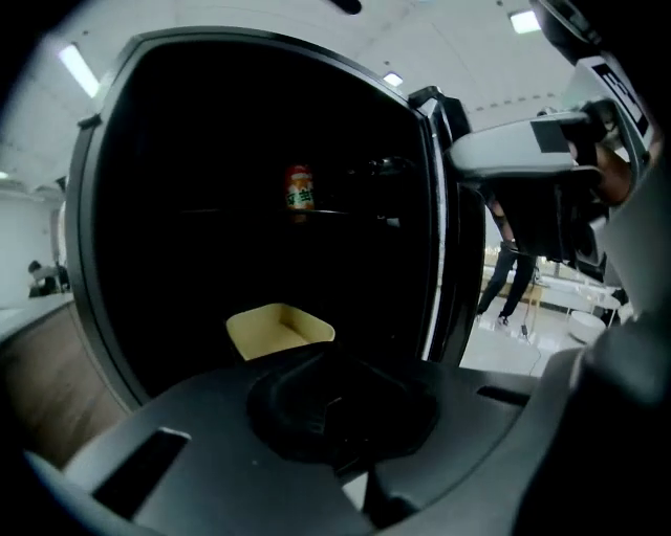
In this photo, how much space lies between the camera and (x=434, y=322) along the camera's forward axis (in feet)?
0.762

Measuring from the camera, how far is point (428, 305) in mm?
229

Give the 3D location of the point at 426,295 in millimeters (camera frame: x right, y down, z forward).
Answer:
(142, 45, 226)

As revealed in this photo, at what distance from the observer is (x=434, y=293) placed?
22.4 centimetres

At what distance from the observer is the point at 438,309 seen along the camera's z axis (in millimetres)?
226

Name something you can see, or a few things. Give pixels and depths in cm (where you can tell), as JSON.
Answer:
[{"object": "drink can", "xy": [300, 190], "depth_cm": 31.4}, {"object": "container", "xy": [278, 329]}, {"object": "shelf", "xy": [352, 214]}, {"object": "mini fridge", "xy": [105, 219]}]

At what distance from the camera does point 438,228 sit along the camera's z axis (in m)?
0.205

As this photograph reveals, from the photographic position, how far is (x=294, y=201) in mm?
318

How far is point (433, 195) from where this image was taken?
0.196 meters

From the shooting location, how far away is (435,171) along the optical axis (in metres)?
0.187
